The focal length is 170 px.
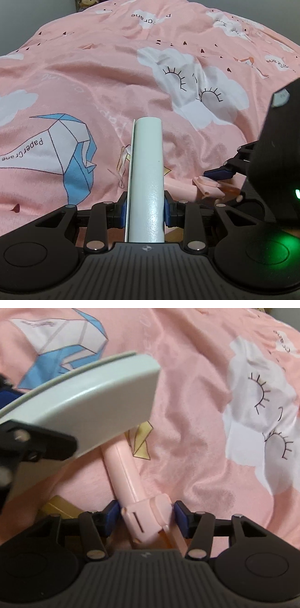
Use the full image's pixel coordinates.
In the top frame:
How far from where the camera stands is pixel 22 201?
0.113 metres

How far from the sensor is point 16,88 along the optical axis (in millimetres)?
197

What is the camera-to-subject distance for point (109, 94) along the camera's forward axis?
0.873 feet

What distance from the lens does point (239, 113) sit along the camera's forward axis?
28.5 cm

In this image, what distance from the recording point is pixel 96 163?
0.619 feet

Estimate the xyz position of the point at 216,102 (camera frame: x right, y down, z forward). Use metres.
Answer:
(0.129, -0.092, 0.308)

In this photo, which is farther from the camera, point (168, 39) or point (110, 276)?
point (168, 39)

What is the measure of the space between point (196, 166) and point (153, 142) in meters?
0.118

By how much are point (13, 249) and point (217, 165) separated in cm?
25.8

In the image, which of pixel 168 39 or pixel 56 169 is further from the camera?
pixel 168 39

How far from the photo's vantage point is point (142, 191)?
12.7 centimetres

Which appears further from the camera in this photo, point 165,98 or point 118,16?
point 118,16

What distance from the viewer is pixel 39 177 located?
132 mm

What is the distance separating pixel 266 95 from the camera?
31.8cm

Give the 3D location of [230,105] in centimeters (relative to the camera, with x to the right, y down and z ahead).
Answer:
(15.1, -8.5, 29.3)

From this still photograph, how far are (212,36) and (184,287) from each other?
0.642 m

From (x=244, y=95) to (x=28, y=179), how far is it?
367 mm
